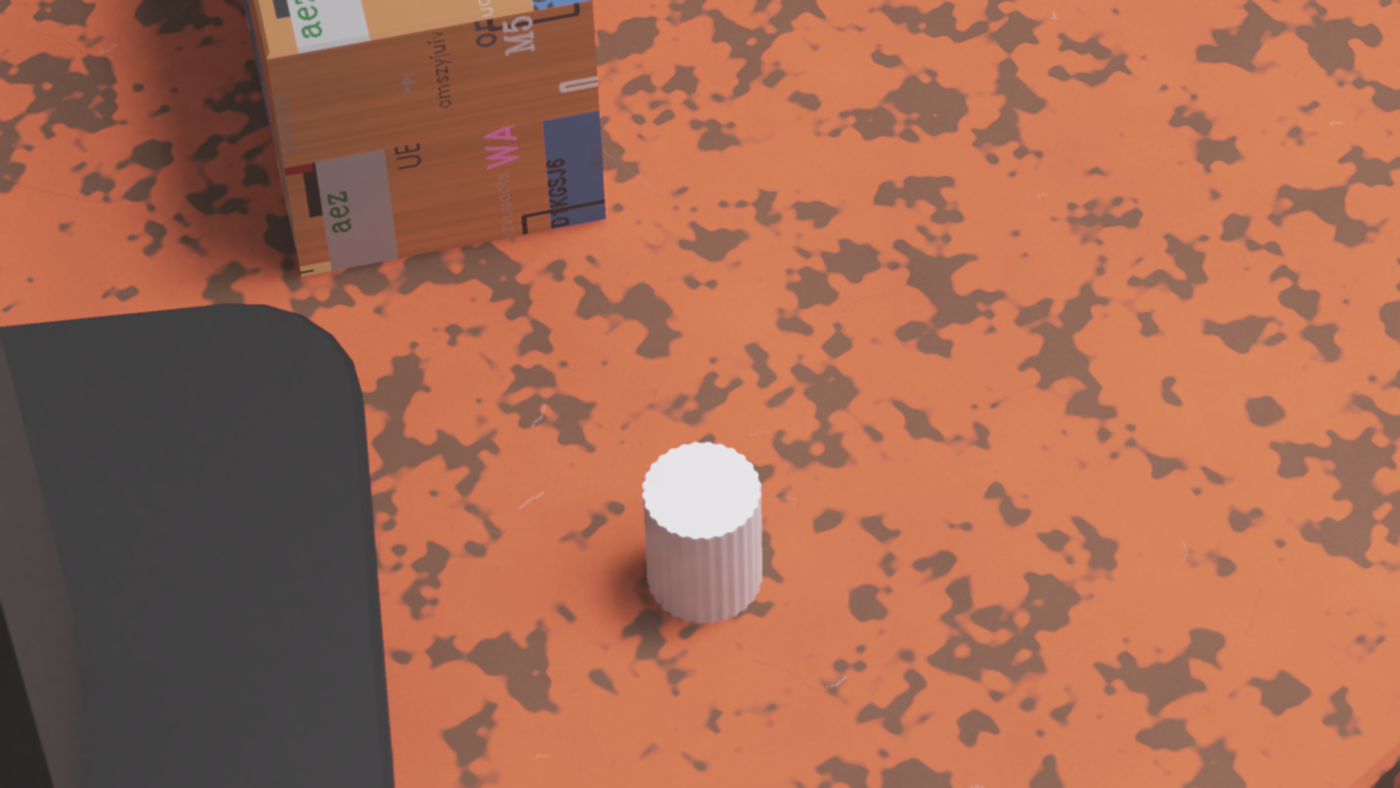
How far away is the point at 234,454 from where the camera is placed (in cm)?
77.1

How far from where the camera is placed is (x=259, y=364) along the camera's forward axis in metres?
0.78

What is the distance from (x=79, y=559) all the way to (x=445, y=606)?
0.07 meters

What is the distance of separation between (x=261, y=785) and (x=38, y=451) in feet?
0.29

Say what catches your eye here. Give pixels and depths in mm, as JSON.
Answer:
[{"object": "cap", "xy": [703, 532], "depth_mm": 736}]

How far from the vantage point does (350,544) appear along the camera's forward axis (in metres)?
0.76

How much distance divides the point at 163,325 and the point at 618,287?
91 millimetres

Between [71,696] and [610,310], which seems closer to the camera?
[71,696]

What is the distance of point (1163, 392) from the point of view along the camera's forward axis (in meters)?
0.79

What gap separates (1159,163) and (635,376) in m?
0.12

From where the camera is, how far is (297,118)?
0.77 meters

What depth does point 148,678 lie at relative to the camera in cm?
74.1

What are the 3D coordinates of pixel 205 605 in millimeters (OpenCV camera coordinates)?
(-92, 39, 751)

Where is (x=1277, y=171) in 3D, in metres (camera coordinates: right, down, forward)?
(0.117, -0.045, 0.821)

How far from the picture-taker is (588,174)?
2.635ft

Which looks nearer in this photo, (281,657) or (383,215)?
(281,657)

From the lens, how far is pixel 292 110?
0.77 m

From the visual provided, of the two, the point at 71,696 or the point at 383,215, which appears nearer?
the point at 71,696
